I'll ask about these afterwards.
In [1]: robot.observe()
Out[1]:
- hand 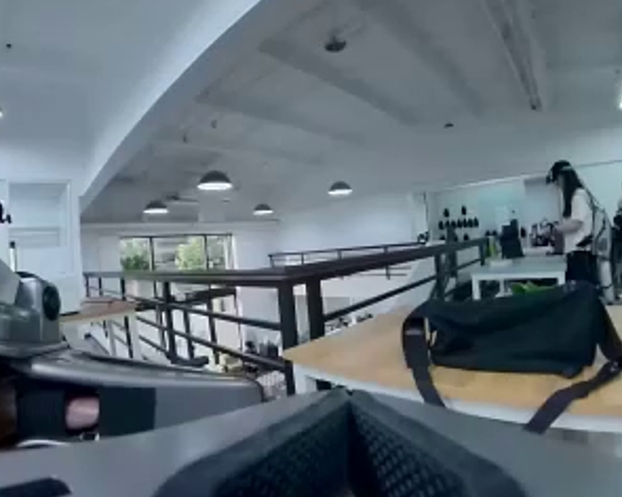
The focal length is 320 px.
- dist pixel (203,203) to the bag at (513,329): 668 cm
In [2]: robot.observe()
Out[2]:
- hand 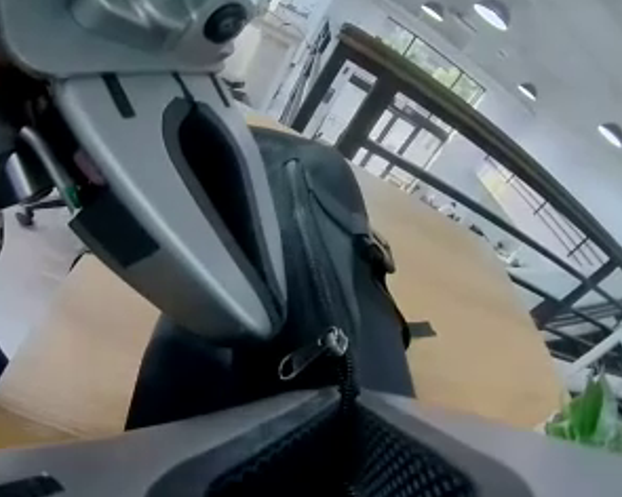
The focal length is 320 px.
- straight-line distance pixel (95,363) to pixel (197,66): 22 cm
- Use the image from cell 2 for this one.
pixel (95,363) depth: 21 cm
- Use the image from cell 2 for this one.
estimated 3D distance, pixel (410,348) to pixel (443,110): 65 cm
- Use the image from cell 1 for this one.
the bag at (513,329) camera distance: 65 cm
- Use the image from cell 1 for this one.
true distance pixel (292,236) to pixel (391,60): 385 cm
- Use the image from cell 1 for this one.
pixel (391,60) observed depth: 405 cm
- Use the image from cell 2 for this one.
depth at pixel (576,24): 316 cm
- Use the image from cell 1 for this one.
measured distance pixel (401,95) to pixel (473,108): 150 cm
